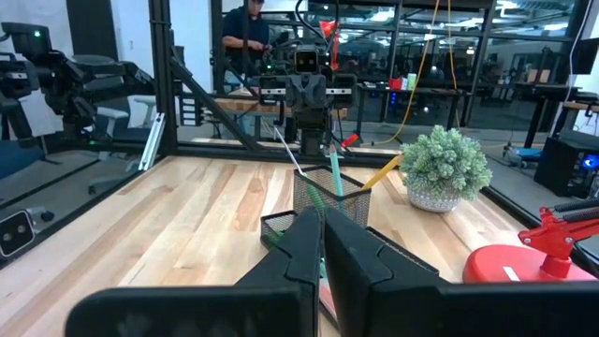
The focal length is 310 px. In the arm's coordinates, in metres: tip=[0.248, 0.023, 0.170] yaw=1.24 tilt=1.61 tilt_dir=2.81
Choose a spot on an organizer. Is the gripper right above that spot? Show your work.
Organizer: pixel (352, 202)
Where the gripper would land: below the image
Offset right in the image ~ 0.058 m
Offset up in the image ~ 0.230 m
Image right, in the arm's axes = (cos(yaw), sin(yaw)) = (cos(1.24), sin(1.24)) = (0.325, 0.946)
Image up, in the arm's axes = (-sin(yaw), cos(yaw)) = (-0.946, 0.325)
Move = offset right * image right + offset up * image up = 0.058 * (0.325, 0.946) + 0.230 * (-0.946, 0.325) = (-0.199, 0.130) m
Goal = tip + move = (0.248, 0.023) + (-0.199, 0.130) = (0.049, 0.153) m
Length of the move = sqrt((-0.199)**2 + 0.130**2) = 0.238 m
Lined up (within 0.02 m)? 0.238 >= 0.02, so no
